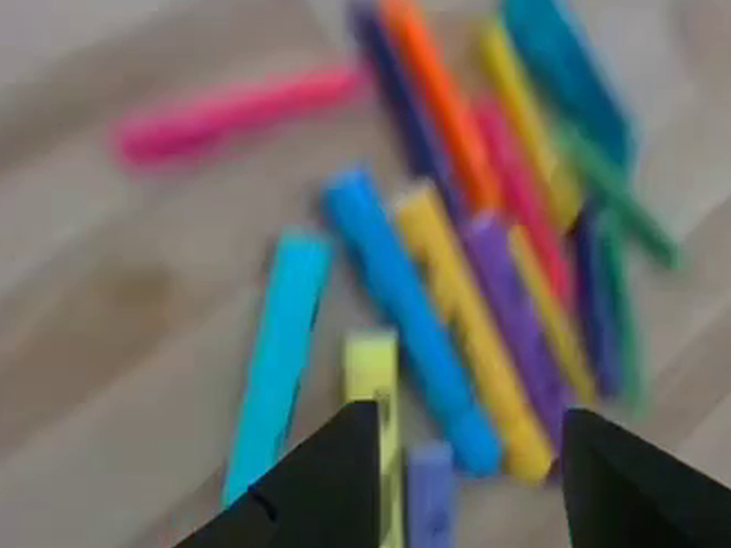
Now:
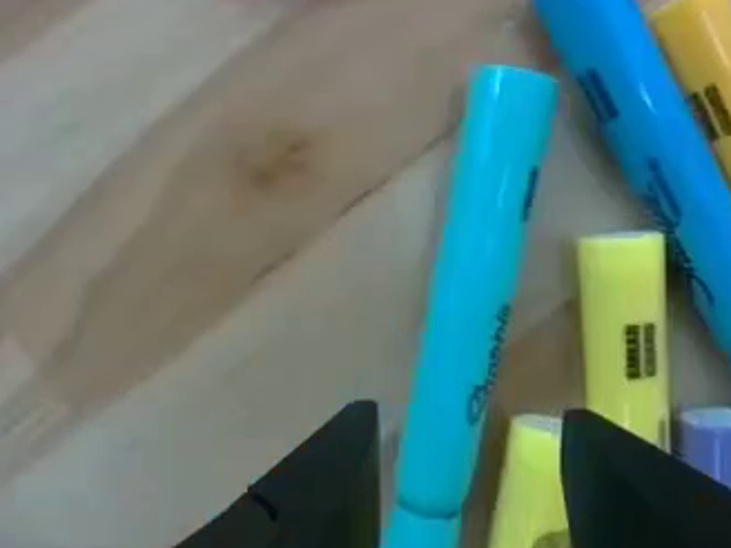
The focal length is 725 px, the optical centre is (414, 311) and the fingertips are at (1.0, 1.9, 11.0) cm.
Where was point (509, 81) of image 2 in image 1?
[305, 244]
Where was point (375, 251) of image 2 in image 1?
[208, 351]
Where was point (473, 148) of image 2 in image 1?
[281, 279]
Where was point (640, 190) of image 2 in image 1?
[384, 310]
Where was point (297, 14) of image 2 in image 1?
[164, 191]
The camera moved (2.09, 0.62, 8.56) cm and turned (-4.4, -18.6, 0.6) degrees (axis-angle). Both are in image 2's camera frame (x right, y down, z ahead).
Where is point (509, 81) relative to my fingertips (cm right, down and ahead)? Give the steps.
Same point in image 1: (305, 244)
Lens distortion: small
Without the rotation = (305, 244) rotated by (4.4, 18.6, -0.6) degrees = (542, 186)
Disparity in y = 186 - 81 = 105 px
Pixels from centre = 186 - 311 = -125 px
Depth = (focal length · move down - pixels from centre · move ahead) / disparity = (725 · 0.62 - (-125) · 8.56) / 105 = (449.5 - (-1070)) / 105 = 1519.5 / 105 = 14.5 cm
Right of the camera = (x - centre x) · depth / focal length = (509 - 414) · 14.5 / 725 = 1.9 cm
Down from the camera = (y - centre y) · depth / focal length = (81 - 311) · 14.5 / 725 = -4.6 cm
Offset = (right, down, depth) - fingertips = (1.9, -4.6, 14.5) - (1.0, 1.9, 11.0) = (0.9, -6.5, 3.5) cm
Between the fingers? no
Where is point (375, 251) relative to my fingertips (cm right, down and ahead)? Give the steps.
Same point in image 1: (208, 351)
Lens distortion: small
Without the rotation = (208, 351) rotated by (4.4, 18.6, -0.6) degrees = (449, 295)
Disparity in x = 449 - 375 = 74 px
Pixels from centre = 449 - 414 = 35 px
Depth = (focal length · move right - pixels from centre · move ahead) / disparity = (725 · 2.09 - 35 · 8.56) / 74 = (1515.25 - 299.6) / 74 = 1215.65 / 74 = 16.4 cm
Right of the camera = (x - centre x) · depth / focal length = (375 - 414) · 16.4 / 725 = -0.9 cm
Down from the camera = (y - centre y) · depth / focal length = (251 - 311) · 16.4 / 725 = -1.4 cm
Offset = (right, down, depth) - fingertips = (-0.9, -1.4, 16.4) - (1.0, 1.9, 11.0) = (-1.9, -3.3, 5.4) cm
Between the fingers? no
